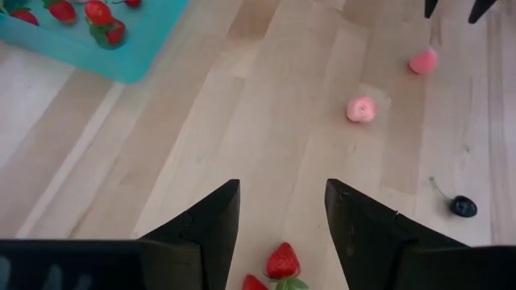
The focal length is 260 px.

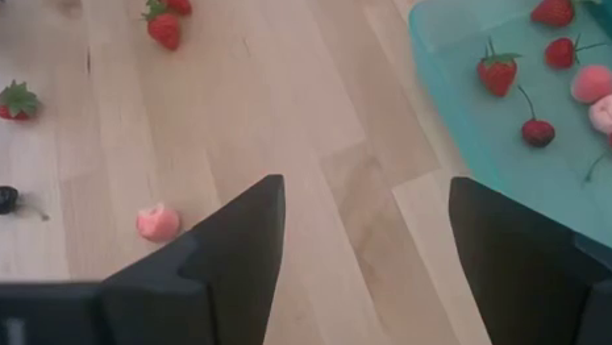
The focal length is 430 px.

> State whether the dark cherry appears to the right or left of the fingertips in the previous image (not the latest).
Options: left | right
right
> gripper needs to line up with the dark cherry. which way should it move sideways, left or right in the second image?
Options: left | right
left
